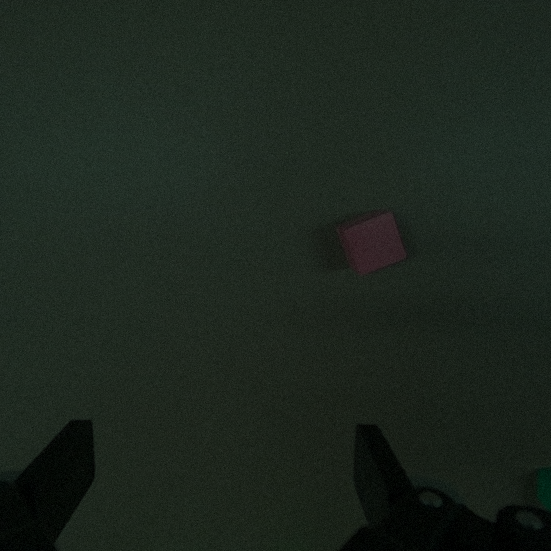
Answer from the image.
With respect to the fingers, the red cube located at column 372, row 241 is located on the right.
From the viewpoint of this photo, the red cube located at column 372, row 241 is 20.6in away.
